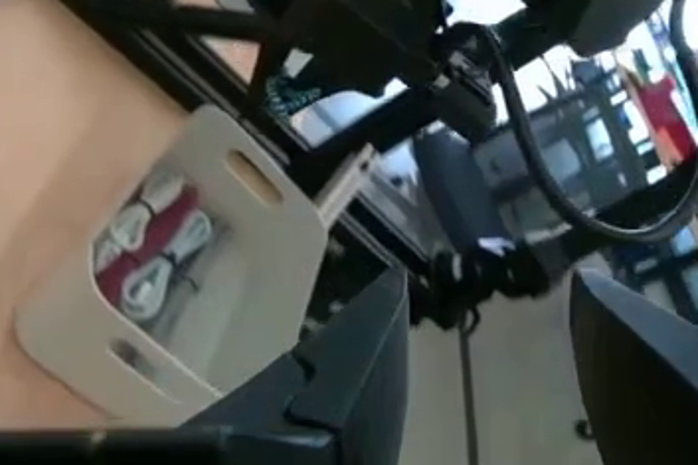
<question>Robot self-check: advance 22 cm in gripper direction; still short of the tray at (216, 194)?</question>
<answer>yes</answer>
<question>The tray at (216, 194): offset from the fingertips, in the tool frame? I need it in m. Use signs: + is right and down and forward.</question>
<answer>-0.174, 0.122, 0.360</answer>
